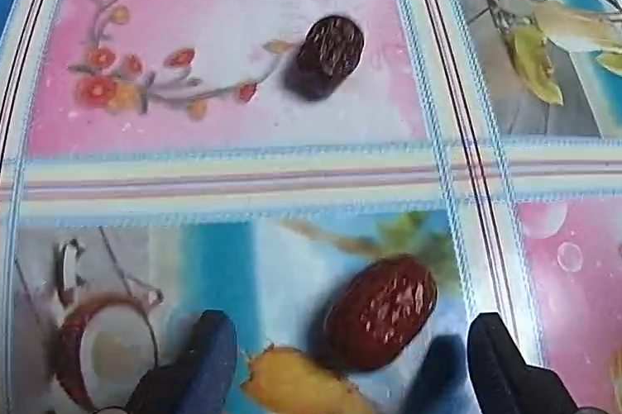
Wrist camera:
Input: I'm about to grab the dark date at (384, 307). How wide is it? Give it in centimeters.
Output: I'd say 2.0 centimeters.
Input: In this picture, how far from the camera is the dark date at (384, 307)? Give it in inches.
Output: The dark date at (384, 307) sits about 4.5 inches away.
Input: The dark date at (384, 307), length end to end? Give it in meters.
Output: Looks like 0.030 meters.
